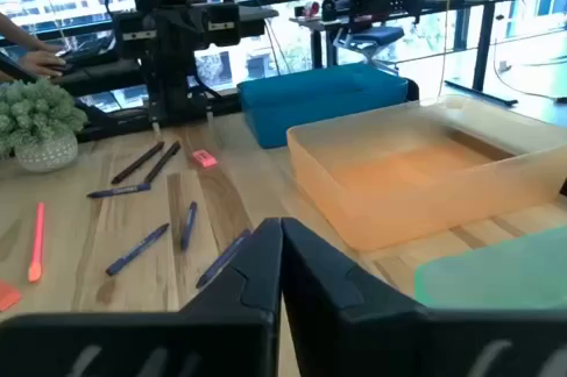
In the camera's view, which way, right or left, should the dark pen at pixel (151, 239) be pushed to move it toward the gripper? Answer in JSON.

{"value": "right"}

When the dark pen at pixel (151, 239) is dragged toward the photo's centre, which side of it leads, right or left? Answer in JSON.

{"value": "right"}

